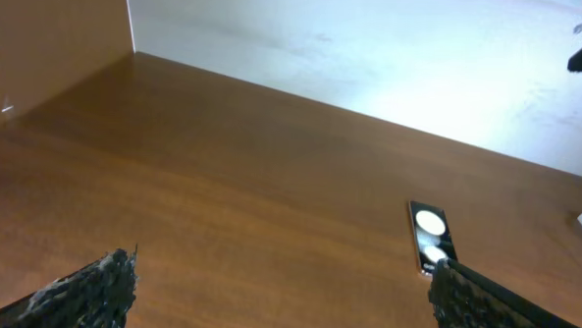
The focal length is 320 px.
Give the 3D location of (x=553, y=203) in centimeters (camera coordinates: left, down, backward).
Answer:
(-61.7, 9.3, -74.7)

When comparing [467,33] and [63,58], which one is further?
[467,33]

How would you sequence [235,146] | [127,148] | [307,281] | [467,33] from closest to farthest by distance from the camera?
[307,281] < [127,148] < [235,146] < [467,33]

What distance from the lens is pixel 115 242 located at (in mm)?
442

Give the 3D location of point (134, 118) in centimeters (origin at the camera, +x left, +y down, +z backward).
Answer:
(32.5, -9.5, -65.9)

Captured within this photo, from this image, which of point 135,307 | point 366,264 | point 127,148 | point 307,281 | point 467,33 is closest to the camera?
point 135,307

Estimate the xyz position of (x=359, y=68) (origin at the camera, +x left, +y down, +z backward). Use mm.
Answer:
(-177, -247, -819)

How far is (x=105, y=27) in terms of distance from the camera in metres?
0.764

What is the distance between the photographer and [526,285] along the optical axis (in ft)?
1.780

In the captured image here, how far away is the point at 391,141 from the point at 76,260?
2.248 feet

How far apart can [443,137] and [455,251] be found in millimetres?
410

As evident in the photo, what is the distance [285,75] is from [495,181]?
0.593 metres

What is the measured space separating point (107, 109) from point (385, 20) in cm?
64.9

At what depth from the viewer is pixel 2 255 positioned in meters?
0.395

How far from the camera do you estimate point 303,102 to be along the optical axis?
0.863 meters

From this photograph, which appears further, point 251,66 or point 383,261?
point 251,66

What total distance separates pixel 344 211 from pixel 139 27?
0.741 meters

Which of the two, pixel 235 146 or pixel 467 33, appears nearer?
pixel 235 146

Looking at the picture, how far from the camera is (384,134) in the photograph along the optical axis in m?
0.826

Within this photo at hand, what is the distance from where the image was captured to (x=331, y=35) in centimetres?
78.2

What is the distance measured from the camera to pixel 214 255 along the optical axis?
459mm

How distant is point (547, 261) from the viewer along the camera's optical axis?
1.958 ft

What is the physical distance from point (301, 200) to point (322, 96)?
0.403 metres
